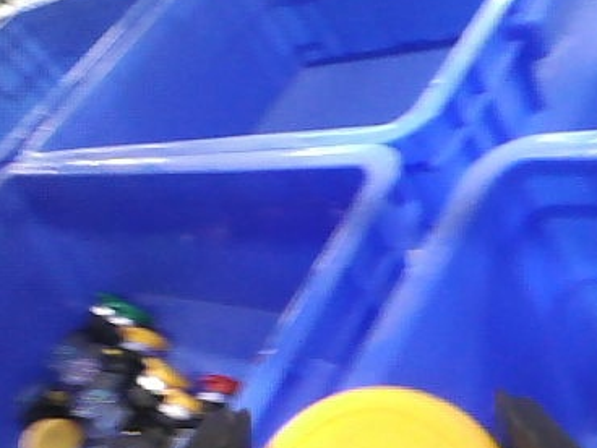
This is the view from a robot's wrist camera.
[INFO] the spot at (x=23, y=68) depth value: 108.5 centimeters
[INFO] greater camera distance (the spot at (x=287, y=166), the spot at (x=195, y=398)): the spot at (x=195, y=398)
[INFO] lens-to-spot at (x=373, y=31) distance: 77.5 centimeters
